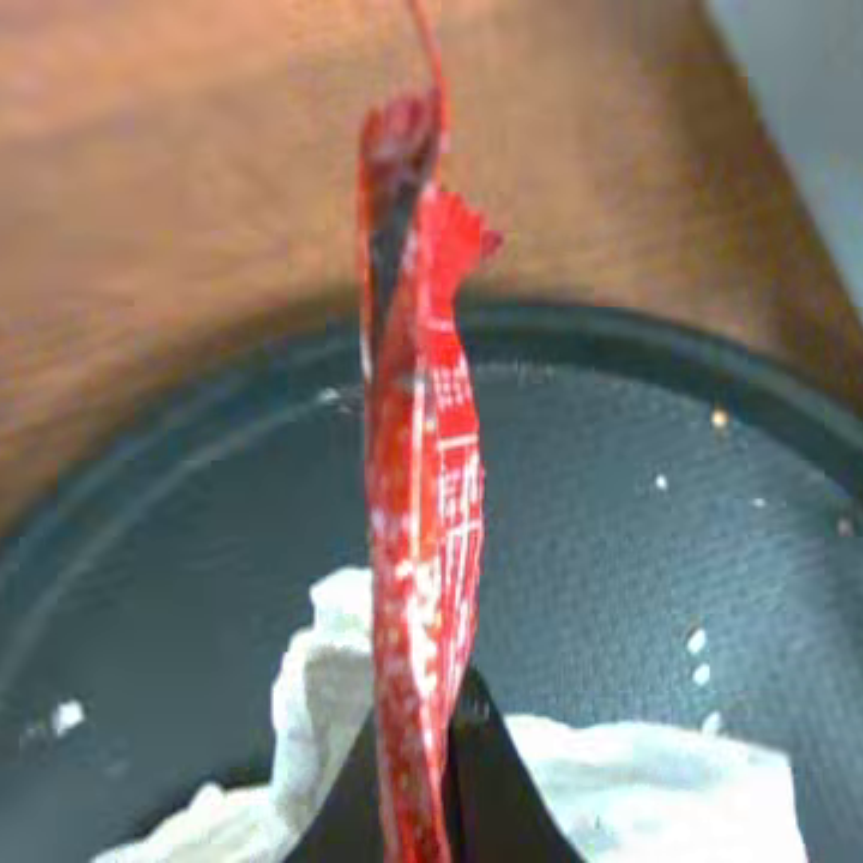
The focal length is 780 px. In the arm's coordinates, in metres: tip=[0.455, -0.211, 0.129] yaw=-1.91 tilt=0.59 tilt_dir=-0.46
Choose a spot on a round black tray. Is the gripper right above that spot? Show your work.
Round black tray: at (801, 598)
Spot straight below the gripper: (401, 608)
Gap right in the image ≈ 0.122 m
Gap up in the image ≈ 0.003 m
Image right, in the arm's axes = (cos(yaw), sin(yaw)) = (cos(-1.91), sin(-1.91)) = (-0.333, -0.943)
Image up, in the arm's axes = (-sin(yaw), cos(yaw)) = (0.943, -0.333)
Move = gap right · image right + gap up · image up = 0.122 · (-0.333, -0.943) + 0.003 · (0.943, -0.333) = (-0.038, -0.116) m
New position = tip + move = (0.455, -0.211) + (-0.038, -0.116) = (0.417, -0.327) m
Length of the move = √((-0.038)² + (-0.116)²) = 0.122 m
Lined up (within 0.02 m)? 0.122 ≥ 0.02, so no
